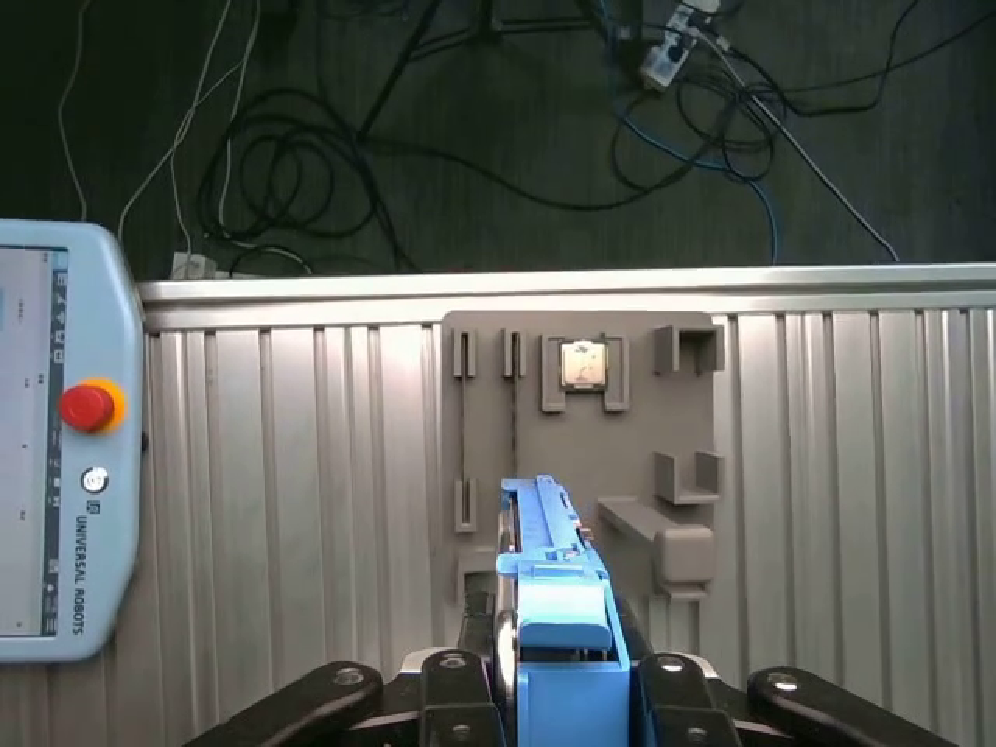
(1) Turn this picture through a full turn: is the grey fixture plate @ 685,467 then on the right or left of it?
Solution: right
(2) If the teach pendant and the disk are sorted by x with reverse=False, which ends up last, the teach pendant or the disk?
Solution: the disk
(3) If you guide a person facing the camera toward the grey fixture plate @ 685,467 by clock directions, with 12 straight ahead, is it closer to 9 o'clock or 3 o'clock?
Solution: 9 o'clock
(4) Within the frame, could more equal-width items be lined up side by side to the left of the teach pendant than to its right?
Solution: no
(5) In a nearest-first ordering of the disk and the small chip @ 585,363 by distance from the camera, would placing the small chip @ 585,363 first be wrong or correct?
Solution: wrong
